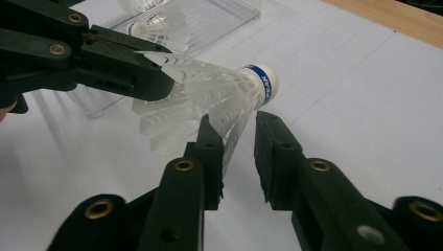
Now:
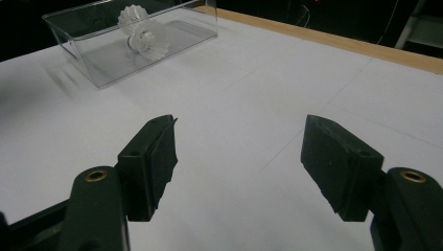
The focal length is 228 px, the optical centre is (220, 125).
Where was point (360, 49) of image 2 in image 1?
out of view
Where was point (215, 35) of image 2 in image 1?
[257, 14]
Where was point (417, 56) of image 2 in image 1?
out of view
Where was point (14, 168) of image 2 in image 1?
out of view
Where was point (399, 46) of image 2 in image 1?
out of view
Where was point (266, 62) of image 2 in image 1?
[339, 79]
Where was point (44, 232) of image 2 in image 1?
on the gripper
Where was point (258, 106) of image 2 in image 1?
hidden
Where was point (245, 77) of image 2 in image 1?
[306, 113]
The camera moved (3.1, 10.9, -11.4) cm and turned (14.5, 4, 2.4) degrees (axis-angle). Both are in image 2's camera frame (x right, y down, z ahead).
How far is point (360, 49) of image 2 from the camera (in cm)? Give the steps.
Match in image 1: out of view, so can't triangulate
Depth by eye: about 40.7 cm
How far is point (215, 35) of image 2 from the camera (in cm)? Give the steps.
Match in image 1: (257, 14)
Lens distortion: small
Corrected for the turn = (257, 14) rotated by (-14.5, -4, -2.4) degrees = (235, 78)
Parallax in y = 78 - 35 = 43 px
Pixels from centre = 78 - 125 = -47 px
Depth = (focal length * move down - pixels from centre * move ahead) / parallax = (228 * 10.9 - (-47) * (-11.4)) / 43 = (2485.2 - 535.8) / 43 = 1949.4 / 43 = 45.3 cm
